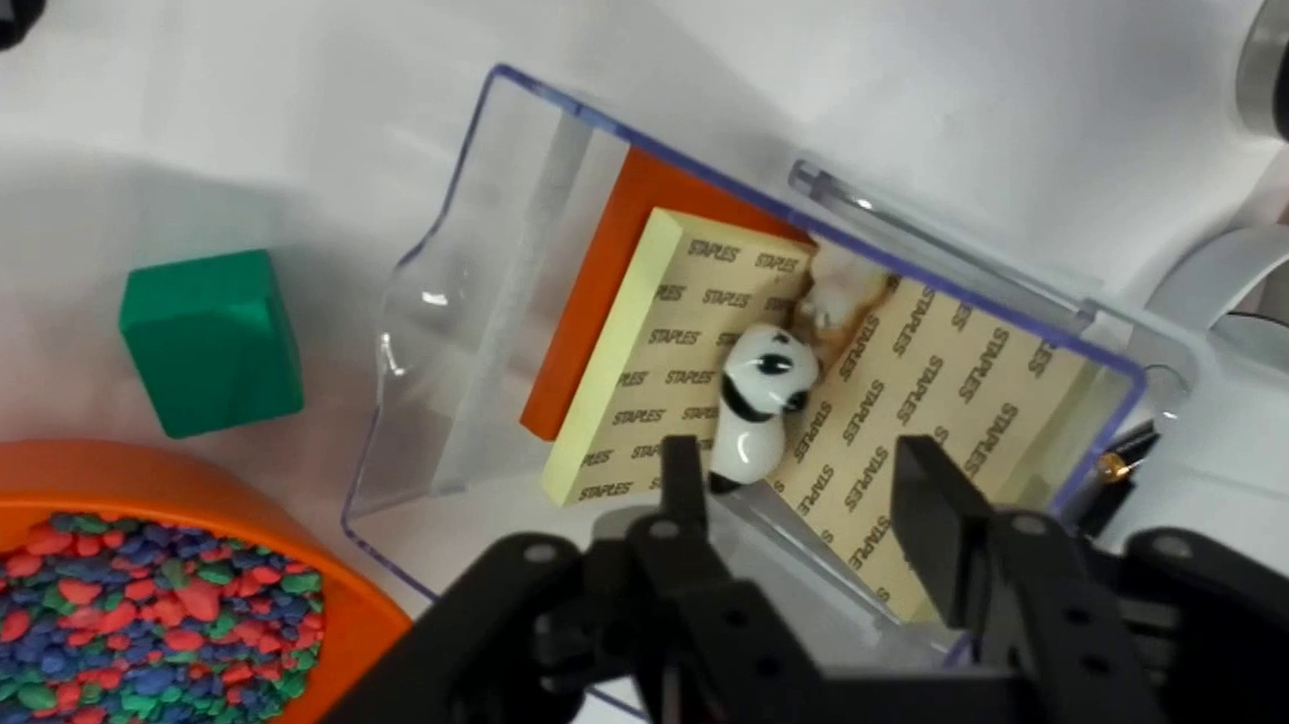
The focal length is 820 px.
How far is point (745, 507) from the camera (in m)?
0.24
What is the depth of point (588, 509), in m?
0.28
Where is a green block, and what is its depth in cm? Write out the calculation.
Position in the image: (211, 341)
Edges: (191, 259), (228, 428)
Size in pixels = √((228 - 191)² + (428 - 259)²) = 173 px
True size ≈ 4.0 cm
Distance from the camera = focal length · true size / size in pixels = 820 · 4.0 / 173 = 19.0 cm
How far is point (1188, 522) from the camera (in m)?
0.15
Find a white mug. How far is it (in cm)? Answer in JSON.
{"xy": [1253, 273], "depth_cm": 31.4}
